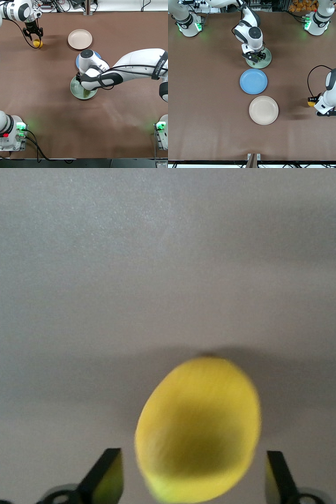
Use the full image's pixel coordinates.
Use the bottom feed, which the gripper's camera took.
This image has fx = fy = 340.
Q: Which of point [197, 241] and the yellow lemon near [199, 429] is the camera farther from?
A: Point [197, 241]
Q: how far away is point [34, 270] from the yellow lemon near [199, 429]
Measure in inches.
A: 5.8 in
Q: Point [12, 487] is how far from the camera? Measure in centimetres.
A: 29.9 cm
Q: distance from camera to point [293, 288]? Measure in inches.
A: 8.1 in
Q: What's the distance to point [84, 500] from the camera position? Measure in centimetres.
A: 12.1 cm
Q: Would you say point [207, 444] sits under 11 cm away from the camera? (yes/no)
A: No
